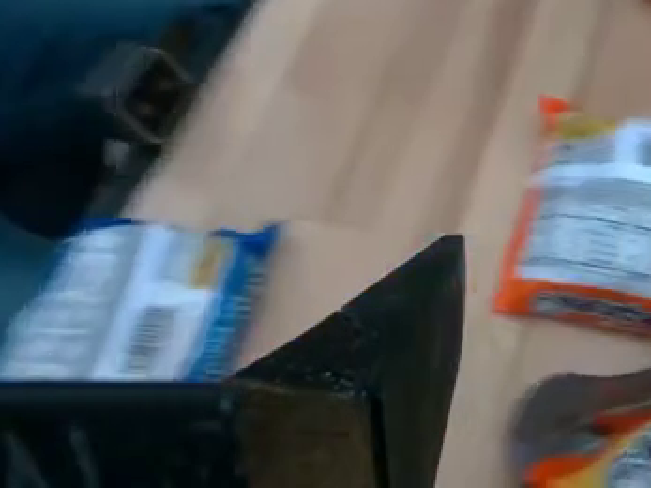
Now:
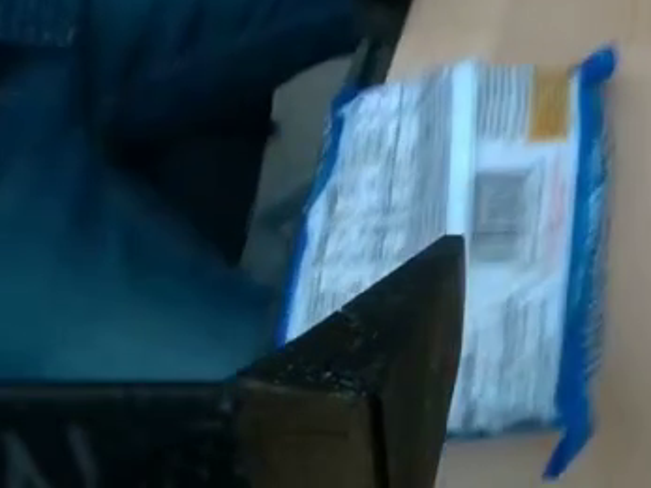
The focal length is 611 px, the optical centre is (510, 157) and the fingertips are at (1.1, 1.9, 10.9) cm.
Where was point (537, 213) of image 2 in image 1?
[178, 338]
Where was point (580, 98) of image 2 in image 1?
[235, 263]
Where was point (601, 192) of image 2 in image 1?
[229, 329]
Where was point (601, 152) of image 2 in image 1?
[241, 300]
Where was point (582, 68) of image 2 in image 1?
[242, 243]
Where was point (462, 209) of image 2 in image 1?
[124, 329]
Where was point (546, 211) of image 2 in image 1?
[185, 338]
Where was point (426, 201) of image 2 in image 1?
[106, 320]
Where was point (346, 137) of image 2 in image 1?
[65, 264]
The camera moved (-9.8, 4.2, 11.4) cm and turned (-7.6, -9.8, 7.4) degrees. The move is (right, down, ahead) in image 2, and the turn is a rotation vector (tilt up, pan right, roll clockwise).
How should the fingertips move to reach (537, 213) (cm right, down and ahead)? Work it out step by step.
In image 1: (178, 338)
Lens distortion: small
With the camera's turn undone = (178, 338) rotated by (7.6, 9.8, -7.4) degrees = (329, 274)
Shift in x = 329 − 537 = -208 px
Pixels from centre = 329 − 510 = -181 px
Depth = (focal length × move right − pixels from centre × move ahead) / shift = (611 × (-9.8) − (-181) × 11.4) / (-208) = (-5987.8 − (-2063.4)) / (-208) = -3924.4 / (-208) = 18.9 cm
Right of the camera = (x − centre x) × depth / focal length = (537 − 510) × 18.9 / 611 = 0.8 cm
Down from the camera = (y − centre y) × depth / focal length = (213 − 157) × 18.9 / 611 = 1.7 cm
Offset = (right, down, depth) − fingertips = (0.8, 1.7, 18.9) − (1.1, 1.9, 10.9) = (-0.3, -0.2, 8.0) cm
Between the fingers? no
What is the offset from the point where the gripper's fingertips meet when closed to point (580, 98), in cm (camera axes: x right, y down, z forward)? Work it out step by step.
In image 1: (235, 263)
Lens distortion: small
With the camera's turn undone = (235, 263) rotated by (7.6, 9.8, -7.4) degrees = (365, 203)
Shift in x = 365 − 580 = -215 px
Pixels from centre = 365 − 510 = -145 px
Depth = (focal length × move right − pixels from centre × move ahead) / shift = (611 × (-9.8) − (-145) × 11.4) / (-215) = (-5987.8 − (-1653)) / (-215) = -4334.8 / (-215) = 20.2 cm
Right of the camera = (x − centre x) × depth / focal length = (580 − 510) × 20.2 / 611 = 2.3 cm
Down from the camera = (y − centre y) × depth / focal length = (98 − 157) × 20.2 / 611 = -2.0 cm
Offset = (right, down, depth) − fingertips = (2.3, -2.0, 20.2) − (1.1, 1.9, 10.9) = (1.2, -3.9, 9.3) cm
Between the fingers? no
